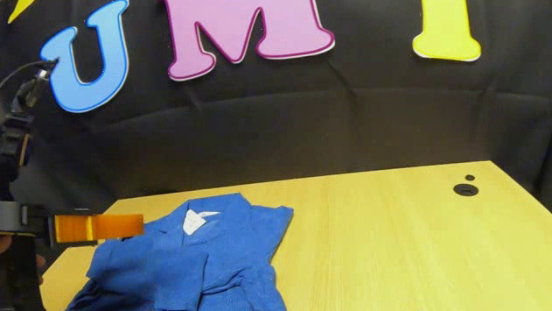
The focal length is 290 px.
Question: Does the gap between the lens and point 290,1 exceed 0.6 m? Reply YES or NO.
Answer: NO

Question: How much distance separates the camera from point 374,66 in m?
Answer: 0.513 m

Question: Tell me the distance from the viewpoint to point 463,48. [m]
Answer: 0.442 m

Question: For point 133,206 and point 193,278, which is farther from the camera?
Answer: point 133,206

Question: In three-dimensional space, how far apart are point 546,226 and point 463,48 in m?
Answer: 0.426 m

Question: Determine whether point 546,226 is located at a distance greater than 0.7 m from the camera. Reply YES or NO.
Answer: NO

